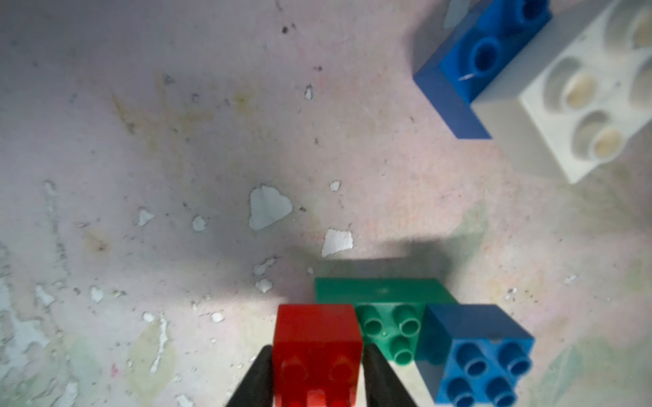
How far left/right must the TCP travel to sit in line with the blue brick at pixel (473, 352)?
Right by 5.4 cm
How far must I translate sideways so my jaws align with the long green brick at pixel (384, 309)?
Right by 2.8 cm
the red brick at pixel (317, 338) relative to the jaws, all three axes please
Left by 0.1 cm / up by 1.8 cm / back by 0.9 cm
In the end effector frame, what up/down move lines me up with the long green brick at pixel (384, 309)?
Up by 1.1 cm
